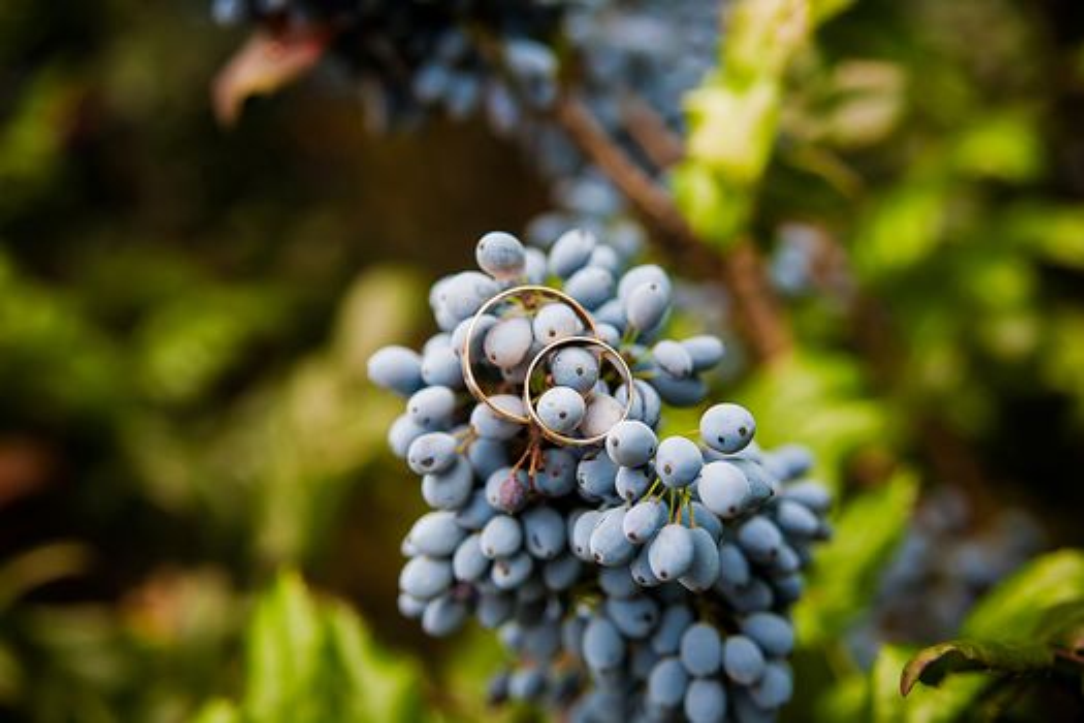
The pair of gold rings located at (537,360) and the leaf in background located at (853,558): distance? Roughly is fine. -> The distance of the pair of gold rings located at (537,360) from the leaf in background located at (853,558) is about 100 mm.
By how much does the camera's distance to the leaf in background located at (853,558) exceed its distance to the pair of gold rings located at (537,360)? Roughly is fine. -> Subtracting the depth of the pair of gold rings located at (537,360) from that of the leaf in background located at (853,558) gives 69 mm.
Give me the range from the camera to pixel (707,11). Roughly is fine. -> Pixel (707,11) has a depth from the camera of 361 mm.
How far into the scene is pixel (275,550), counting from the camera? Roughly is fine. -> The distance between the lens and pixel (275,550) is 403 mm.
